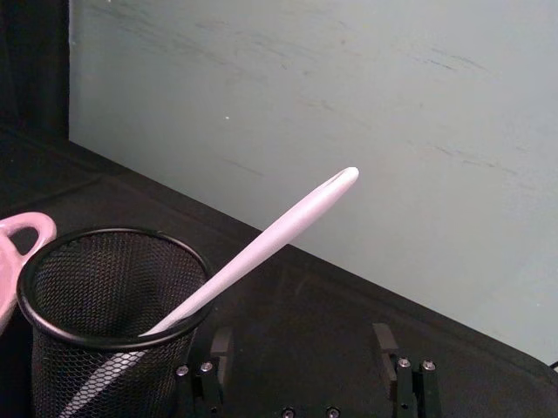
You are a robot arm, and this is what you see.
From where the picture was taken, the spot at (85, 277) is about 0.192 m away.
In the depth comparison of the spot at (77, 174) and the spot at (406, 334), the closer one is the spot at (406, 334).
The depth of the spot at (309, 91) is 0.668 m.
